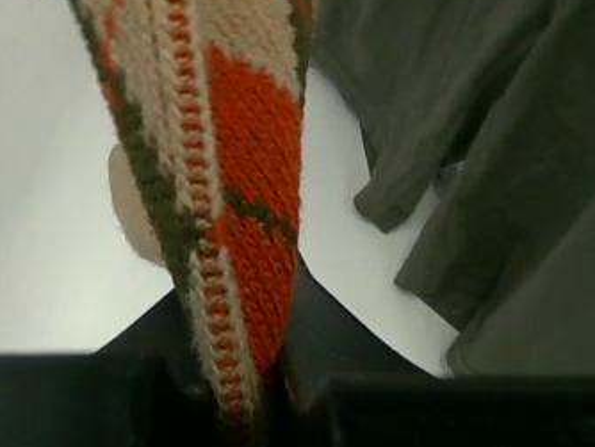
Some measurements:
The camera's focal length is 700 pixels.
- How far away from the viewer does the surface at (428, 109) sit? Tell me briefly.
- From the viewpoint of this photo, the surface at (428, 109) is 18in away.
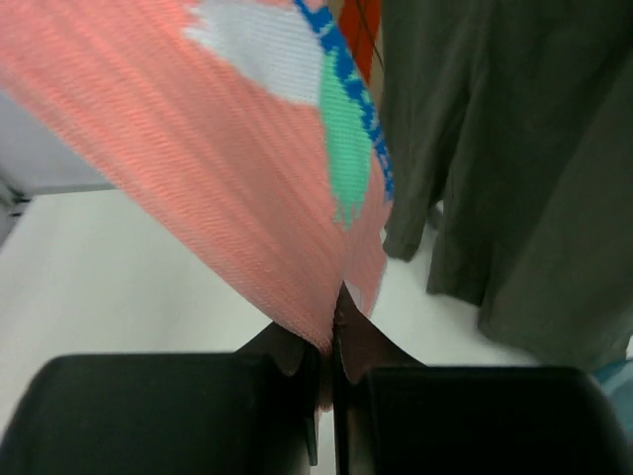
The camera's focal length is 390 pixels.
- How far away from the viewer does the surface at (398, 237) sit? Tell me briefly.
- From the viewpoint of this photo, the surface at (398, 237) is 17in away.
